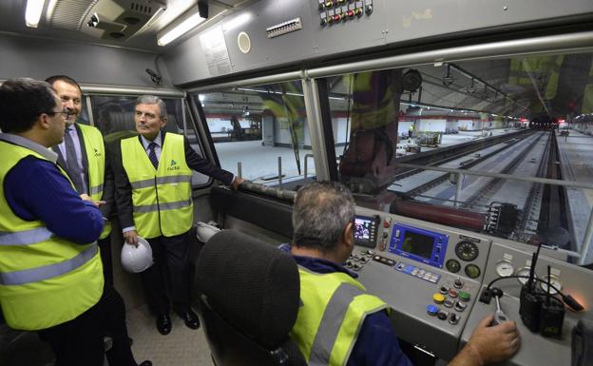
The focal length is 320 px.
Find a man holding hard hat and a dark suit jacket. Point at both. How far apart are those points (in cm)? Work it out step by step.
Man holding hard hat: at (161, 205), depth ~ 240.2 cm
Dark suit jacket: at (127, 188), depth ~ 238.3 cm
Gap in the image plane ~ 26.8 cm
Depth gap = 240.2 - 238.3 = 1.9 cm
Straight-line distance = sqrt(gap in the image plane**2 + depth gap**2) = sqrt(26.8**2 + 1.9**2) = 26.9 cm
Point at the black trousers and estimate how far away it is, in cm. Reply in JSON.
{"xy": [168, 274], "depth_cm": 274.9}
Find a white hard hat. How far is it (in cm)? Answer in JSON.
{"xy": [137, 256], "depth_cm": 228.0}
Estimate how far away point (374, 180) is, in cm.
265.0
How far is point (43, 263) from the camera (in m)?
1.516
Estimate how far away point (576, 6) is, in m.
1.249
